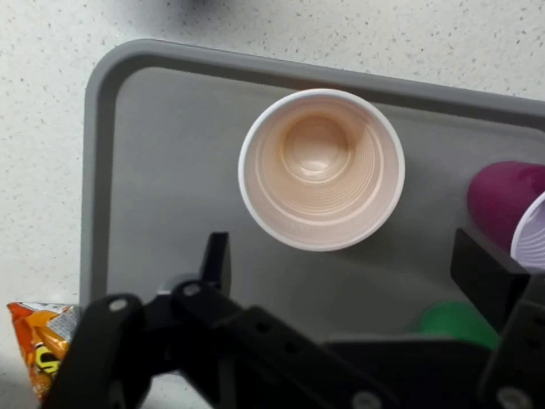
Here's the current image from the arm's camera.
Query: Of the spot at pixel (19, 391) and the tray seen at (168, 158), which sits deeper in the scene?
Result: spot at pixel (19, 391)
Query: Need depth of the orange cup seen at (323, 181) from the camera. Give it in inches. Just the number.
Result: 13.7
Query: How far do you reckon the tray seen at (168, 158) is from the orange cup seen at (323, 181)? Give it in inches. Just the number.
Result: 5.3
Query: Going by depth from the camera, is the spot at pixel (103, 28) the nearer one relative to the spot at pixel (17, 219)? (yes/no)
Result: yes
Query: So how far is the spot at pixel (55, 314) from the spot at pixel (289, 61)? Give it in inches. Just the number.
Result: 11.9
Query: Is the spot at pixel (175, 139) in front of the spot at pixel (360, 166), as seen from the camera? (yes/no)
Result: no
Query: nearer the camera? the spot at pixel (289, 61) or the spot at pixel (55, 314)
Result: spot at pixel (289, 61)
